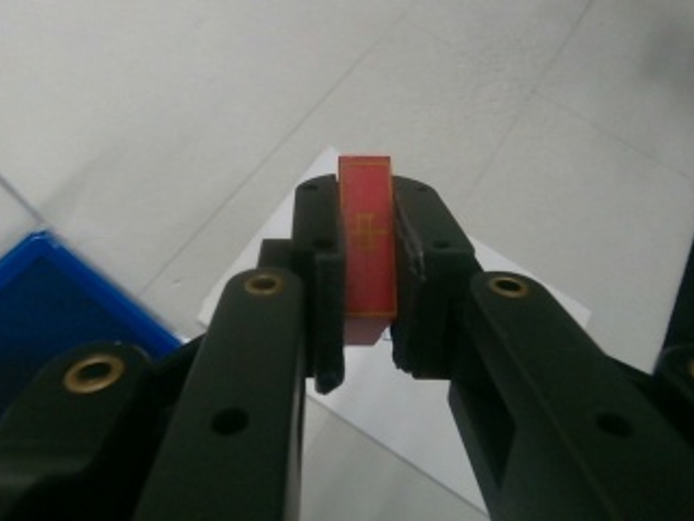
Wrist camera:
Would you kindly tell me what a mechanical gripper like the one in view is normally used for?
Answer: It is normally used to grasp, hold and move objects.
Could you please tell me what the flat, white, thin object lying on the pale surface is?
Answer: A sheet of paper
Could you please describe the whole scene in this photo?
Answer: A black two-fingered gripper is holding a small red block with a yellowish marking on it. Below it, a white sheet of paper lies on a pale tiled surface with thin seams. Part of a blue-edged object is visible at the left, and a dark area shows at the right edge.
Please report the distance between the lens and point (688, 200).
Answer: 25.8 cm
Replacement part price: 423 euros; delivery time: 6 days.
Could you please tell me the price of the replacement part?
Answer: 423 euros
